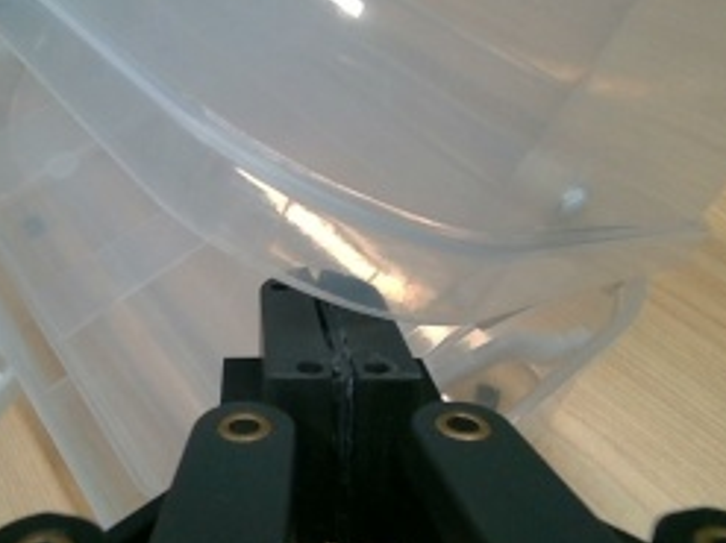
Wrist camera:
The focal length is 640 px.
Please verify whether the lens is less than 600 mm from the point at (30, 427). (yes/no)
yes

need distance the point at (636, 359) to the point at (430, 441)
about 27 cm

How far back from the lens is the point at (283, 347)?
about 9 cm

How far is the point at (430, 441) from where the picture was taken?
about 7 cm

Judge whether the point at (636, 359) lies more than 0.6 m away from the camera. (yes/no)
no

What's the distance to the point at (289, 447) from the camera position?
about 7 cm

